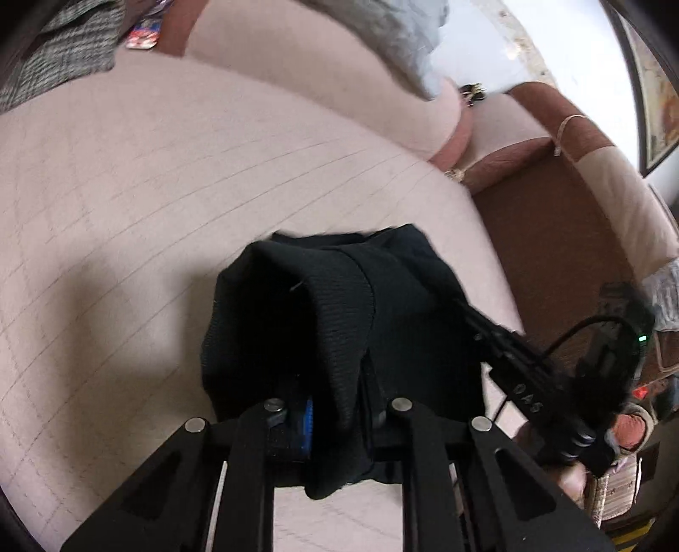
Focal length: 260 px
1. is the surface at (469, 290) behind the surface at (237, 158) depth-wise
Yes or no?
yes
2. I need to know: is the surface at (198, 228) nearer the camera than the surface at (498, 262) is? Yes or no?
yes
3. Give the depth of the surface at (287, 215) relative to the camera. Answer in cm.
24.5 centimetres
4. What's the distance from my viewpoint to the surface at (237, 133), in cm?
25.3 centimetres
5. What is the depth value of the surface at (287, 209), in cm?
24.8 centimetres
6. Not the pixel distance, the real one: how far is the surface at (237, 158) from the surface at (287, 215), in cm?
8.7 centimetres
